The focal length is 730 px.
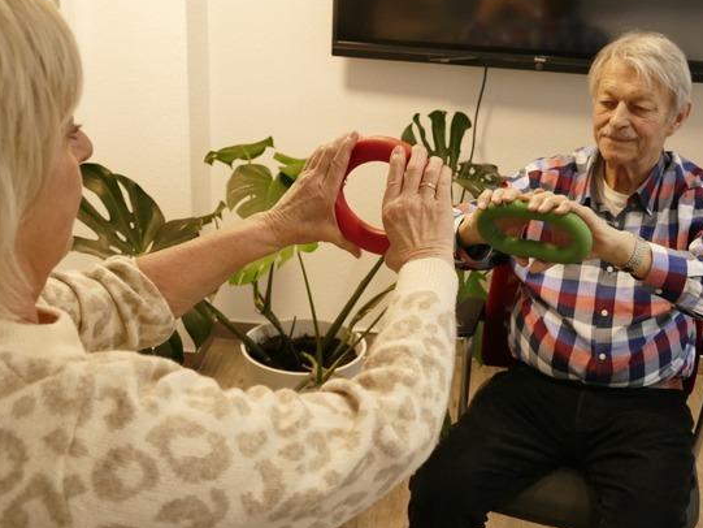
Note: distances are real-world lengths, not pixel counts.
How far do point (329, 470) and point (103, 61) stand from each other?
6.73 feet

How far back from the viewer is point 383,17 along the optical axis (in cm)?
237

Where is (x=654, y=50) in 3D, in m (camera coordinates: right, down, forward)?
(0.64, -0.45, 1.55)

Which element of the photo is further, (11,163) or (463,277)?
(463,277)

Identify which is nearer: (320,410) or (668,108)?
(320,410)

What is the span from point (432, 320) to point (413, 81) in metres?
1.85

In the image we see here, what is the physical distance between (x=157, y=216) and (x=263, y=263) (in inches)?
11.2

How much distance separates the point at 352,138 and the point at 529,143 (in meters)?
1.57

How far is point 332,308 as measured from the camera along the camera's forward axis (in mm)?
2862

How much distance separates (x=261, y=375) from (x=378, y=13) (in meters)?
1.22

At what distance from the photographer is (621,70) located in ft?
5.20

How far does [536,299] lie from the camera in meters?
1.65

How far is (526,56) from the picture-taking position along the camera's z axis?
7.71ft

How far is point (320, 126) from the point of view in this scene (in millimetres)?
2614

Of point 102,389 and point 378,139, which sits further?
point 378,139

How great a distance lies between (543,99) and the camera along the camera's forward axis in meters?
2.53

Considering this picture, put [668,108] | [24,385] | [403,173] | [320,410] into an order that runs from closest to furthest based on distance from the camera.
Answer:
[24,385] → [320,410] → [403,173] → [668,108]

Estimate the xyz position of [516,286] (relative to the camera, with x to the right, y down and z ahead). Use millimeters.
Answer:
(392, 54, 1726)

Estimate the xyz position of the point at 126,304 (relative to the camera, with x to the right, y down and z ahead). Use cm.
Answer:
(-33, 6, 107)

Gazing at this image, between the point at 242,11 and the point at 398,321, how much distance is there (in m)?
1.97

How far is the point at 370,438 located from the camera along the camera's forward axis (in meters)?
0.74

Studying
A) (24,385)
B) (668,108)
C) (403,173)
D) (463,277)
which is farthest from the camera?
(463,277)

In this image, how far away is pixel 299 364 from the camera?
2.11 meters
